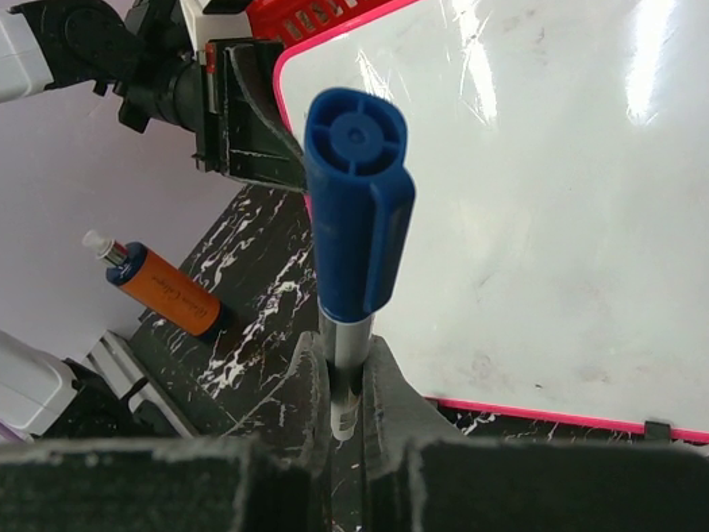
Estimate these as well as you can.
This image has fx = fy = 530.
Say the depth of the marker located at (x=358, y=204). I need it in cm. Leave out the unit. 7.0
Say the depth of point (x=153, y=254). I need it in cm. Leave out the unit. 58.8
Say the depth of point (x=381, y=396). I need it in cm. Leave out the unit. 10.0
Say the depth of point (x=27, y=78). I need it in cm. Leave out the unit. 37.7
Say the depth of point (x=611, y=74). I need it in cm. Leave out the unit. 26.0
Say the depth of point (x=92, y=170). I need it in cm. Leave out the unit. 72.2
